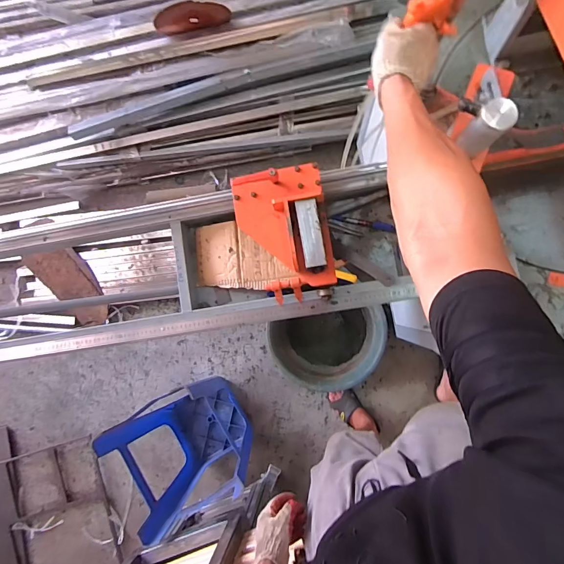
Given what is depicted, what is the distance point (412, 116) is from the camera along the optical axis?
1.355ft

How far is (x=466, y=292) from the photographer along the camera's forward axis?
27.2 centimetres

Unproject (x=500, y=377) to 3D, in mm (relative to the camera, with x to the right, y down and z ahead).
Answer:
(136, 59, 232)

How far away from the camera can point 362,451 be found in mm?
847

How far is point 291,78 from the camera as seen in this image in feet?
4.318

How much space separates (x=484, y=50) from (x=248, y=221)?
57.4 cm

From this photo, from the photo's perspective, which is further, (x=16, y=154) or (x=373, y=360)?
(x=16, y=154)

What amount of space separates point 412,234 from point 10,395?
67.10 inches

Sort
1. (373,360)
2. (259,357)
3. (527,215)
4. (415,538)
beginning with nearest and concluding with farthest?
(415,538) < (527,215) < (373,360) < (259,357)

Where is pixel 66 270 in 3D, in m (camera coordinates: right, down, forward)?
(-0.858, -0.046, 1.483)

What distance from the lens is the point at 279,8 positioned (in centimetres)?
131.9

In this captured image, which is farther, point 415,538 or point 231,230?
point 231,230

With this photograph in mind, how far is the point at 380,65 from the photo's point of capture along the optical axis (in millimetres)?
474

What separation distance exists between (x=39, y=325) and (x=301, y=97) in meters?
1.371

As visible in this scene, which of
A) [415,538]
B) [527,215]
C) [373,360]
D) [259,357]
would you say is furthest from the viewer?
[259,357]

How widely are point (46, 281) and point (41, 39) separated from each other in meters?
0.930

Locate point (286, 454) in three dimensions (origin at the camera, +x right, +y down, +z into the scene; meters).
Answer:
(0.015, 0.630, 1.358)

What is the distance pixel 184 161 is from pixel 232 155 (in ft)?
0.608

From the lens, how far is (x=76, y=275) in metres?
1.470

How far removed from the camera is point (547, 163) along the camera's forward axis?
684mm

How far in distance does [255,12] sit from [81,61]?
0.669 metres

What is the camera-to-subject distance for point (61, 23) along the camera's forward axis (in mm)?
1413

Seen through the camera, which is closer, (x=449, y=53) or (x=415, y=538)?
(x=415, y=538)
